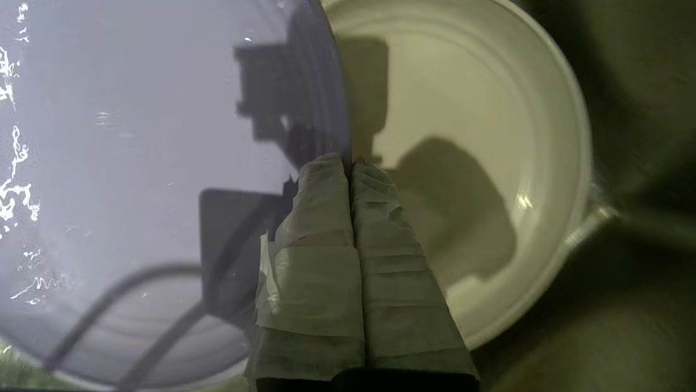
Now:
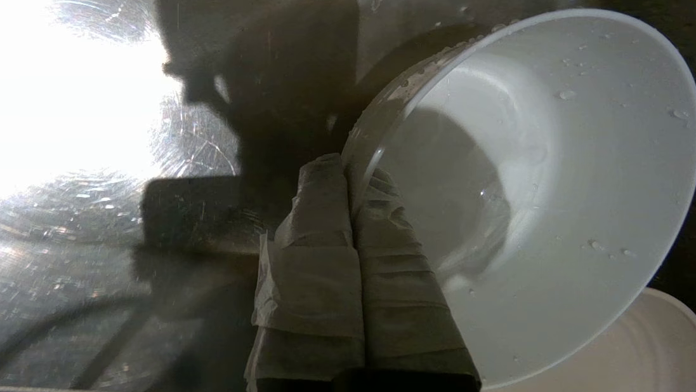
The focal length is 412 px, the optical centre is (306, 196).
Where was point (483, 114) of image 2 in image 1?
out of view
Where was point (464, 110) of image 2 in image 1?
out of view
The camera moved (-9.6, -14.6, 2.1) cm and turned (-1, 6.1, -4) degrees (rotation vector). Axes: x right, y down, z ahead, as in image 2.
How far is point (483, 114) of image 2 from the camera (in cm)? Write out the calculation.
Match in image 1: out of view, so can't triangulate
Depth by eye: about 17.0 cm
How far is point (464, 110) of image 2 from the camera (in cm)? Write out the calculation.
Match in image 1: out of view, so can't triangulate
Depth by eye: about 16.8 cm
